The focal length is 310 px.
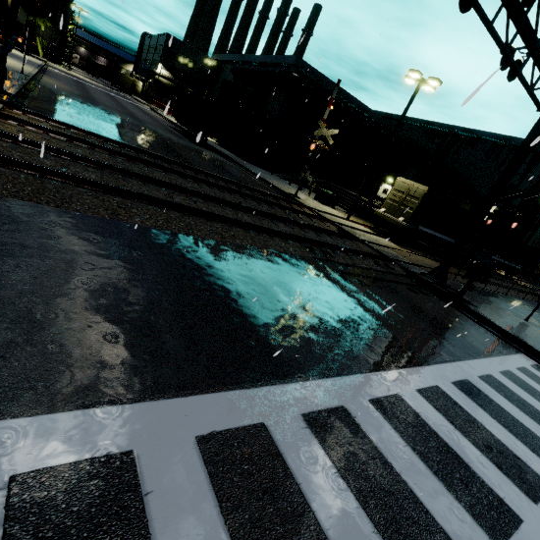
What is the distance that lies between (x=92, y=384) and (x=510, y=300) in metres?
25.0

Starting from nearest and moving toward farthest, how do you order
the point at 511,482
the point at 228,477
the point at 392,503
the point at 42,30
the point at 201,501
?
the point at 201,501 → the point at 228,477 → the point at 392,503 → the point at 511,482 → the point at 42,30

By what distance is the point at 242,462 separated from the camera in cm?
299

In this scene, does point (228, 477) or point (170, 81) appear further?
point (170, 81)

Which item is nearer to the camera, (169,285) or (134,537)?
(134,537)

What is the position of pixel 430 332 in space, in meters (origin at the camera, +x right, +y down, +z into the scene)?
(4.35, 1.68, 8.84)

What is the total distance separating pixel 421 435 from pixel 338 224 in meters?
14.8

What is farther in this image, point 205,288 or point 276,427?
point 205,288

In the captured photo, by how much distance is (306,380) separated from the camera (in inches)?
179

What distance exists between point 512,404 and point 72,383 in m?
8.15

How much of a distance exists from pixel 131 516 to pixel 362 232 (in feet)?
64.1

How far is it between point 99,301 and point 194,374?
1.63m

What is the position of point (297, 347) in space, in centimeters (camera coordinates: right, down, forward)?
(43, 125, 520)

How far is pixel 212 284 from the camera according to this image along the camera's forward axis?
231 inches

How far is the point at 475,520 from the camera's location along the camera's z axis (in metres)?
3.66

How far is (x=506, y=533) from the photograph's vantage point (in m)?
3.69

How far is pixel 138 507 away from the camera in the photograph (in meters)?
2.32

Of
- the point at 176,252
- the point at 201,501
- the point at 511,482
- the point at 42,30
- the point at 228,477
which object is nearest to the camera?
the point at 201,501

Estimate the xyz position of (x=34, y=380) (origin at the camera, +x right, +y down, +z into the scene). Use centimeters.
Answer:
(-213, 99, 277)

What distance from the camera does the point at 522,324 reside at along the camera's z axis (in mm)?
14414

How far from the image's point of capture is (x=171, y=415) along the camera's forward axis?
3.09 metres

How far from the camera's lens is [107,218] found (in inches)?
251

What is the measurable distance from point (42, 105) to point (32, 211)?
1349 cm
